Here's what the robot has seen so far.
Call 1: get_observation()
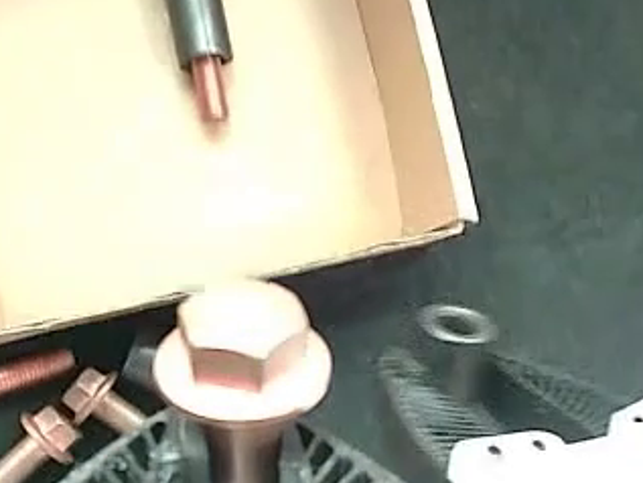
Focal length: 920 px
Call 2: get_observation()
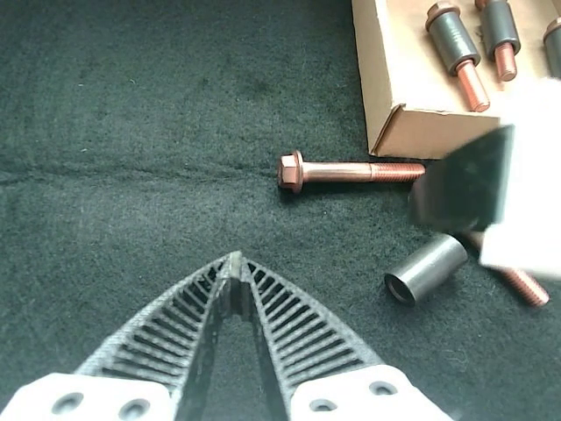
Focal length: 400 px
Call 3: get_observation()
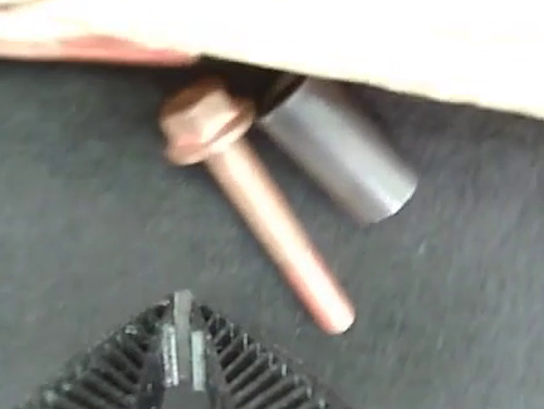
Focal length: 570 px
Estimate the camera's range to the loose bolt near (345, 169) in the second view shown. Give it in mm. roughly 187 millimetres
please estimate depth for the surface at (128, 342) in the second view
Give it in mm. roughly 86 millimetres
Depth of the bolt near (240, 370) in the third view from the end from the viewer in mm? roughly 111 millimetres
